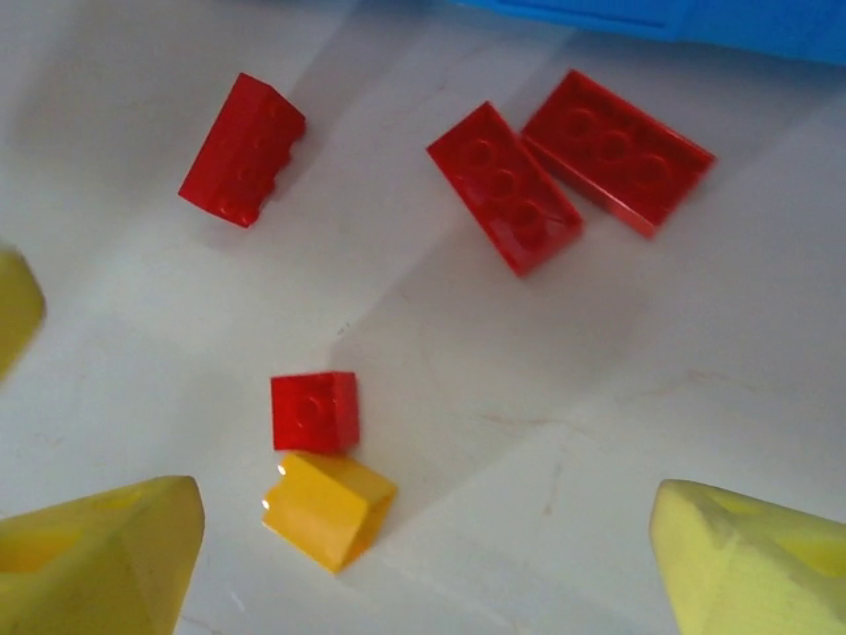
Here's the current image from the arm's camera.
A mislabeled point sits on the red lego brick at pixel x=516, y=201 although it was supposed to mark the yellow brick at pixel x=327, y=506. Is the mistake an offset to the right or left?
right

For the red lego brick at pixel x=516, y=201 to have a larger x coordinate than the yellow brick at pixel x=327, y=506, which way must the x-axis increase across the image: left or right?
right

